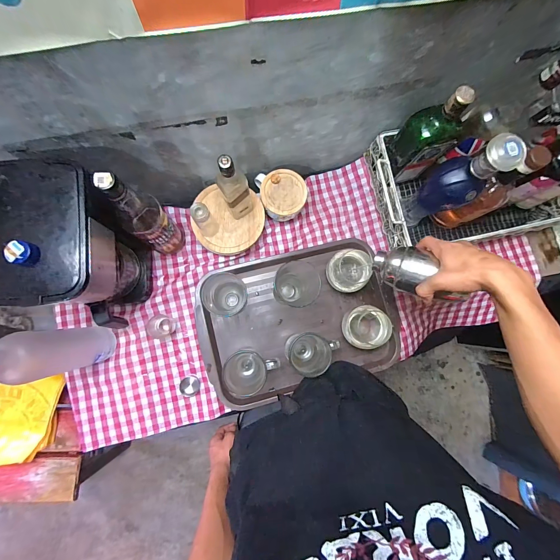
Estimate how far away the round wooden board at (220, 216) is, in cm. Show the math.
Endpoints: (190, 219), (265, 219)
Physical size ≈ 16.0 cm
Apparent size = 265 - 190 = 75 px
Focal length ≈ 280 px
Distance from the camera = focal length × physical size / apparent size = 280 × 16.0 / 75 = 59.7 cm
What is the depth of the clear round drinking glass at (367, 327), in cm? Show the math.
Endpoints: (341, 327), (393, 327)
Physical size ≈ 11.3 cm
Apparent size = 393 - 341 = 52 px
Distance from the camera = focal length × physical size / apparent size = 280 × 11.3 / 52 = 60.8 cm
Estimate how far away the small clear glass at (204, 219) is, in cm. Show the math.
Endpoints: (193, 203), (214, 235)
Physical size ≈ 7.5 cm
Apparent size = √((214 - 193)² + (235 - 203)²) = 38 px
Distance from the camera = focal length × physical size / apparent size = 280 × 7.5 / 38 = 55.3 cm
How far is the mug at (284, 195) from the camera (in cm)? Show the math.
Endpoints: (259, 194), (308, 194)
Physical size ≈ 10.7 cm
Apparent size = 308 - 259 = 49 px
Distance from the camera = focal length × physical size / apparent size = 280 × 10.7 / 49 = 61.1 cm
